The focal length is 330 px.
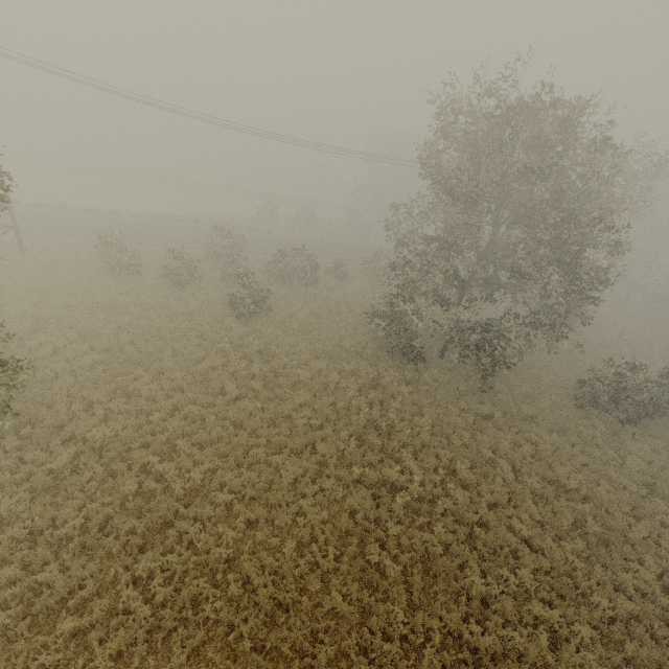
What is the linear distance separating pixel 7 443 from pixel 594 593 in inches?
761

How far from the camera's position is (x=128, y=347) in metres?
16.5

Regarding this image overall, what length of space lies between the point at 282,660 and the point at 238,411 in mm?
8414

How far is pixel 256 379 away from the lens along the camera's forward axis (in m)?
16.3

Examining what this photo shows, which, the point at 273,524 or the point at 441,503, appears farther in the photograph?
the point at 441,503

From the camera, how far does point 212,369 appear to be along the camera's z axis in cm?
1700

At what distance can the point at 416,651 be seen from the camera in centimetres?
858

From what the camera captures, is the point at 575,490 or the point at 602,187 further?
the point at 602,187

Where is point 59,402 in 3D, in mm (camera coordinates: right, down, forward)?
(-10711, 2663, 13008)

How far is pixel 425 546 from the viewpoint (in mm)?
10750

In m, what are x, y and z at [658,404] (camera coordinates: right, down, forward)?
(19.45, 4.18, 20.11)

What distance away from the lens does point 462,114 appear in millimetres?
14523

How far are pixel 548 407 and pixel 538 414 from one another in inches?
43.2

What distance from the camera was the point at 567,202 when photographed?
16.0 meters

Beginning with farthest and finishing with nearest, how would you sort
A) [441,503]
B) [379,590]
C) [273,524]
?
[441,503]
[273,524]
[379,590]

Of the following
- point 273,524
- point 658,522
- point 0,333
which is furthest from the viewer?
point 0,333

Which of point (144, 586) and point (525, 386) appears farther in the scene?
point (525, 386)

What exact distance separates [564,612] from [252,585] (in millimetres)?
9100

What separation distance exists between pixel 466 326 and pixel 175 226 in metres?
33.2

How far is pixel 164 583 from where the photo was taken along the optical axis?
8.85 meters

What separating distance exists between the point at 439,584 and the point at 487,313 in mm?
25358

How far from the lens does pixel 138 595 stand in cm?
826
